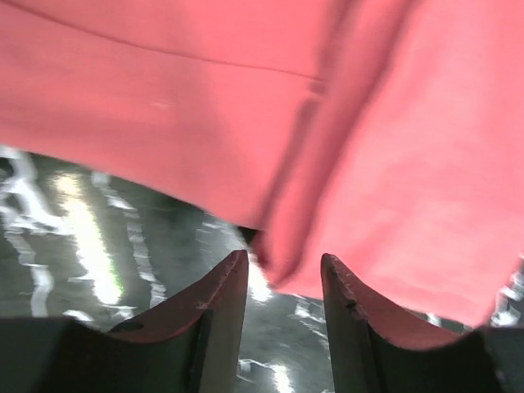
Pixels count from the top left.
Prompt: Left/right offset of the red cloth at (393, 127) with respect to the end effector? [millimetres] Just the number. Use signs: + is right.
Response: 64

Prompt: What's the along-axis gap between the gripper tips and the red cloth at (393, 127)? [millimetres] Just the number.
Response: 101

